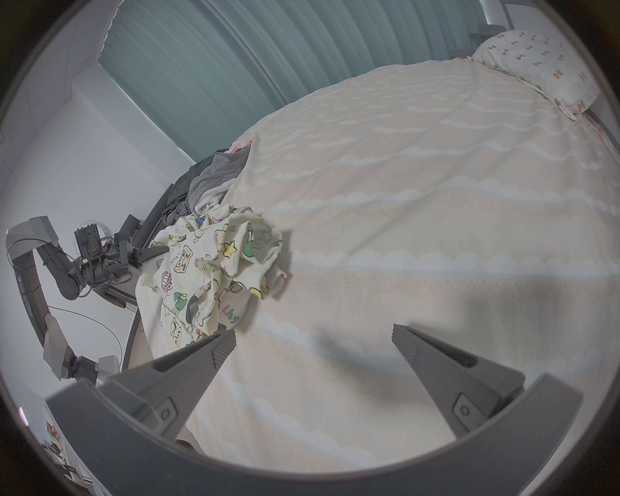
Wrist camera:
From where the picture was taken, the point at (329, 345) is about 119 mm away.
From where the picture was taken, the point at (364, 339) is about 111 mm away.
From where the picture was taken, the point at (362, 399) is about 88 mm away.
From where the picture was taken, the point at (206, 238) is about 172 mm away.
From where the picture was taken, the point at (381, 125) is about 240 mm away.
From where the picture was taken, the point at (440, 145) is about 157 mm away.
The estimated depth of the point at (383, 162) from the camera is 189 mm.
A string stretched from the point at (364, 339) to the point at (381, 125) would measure 325 mm.
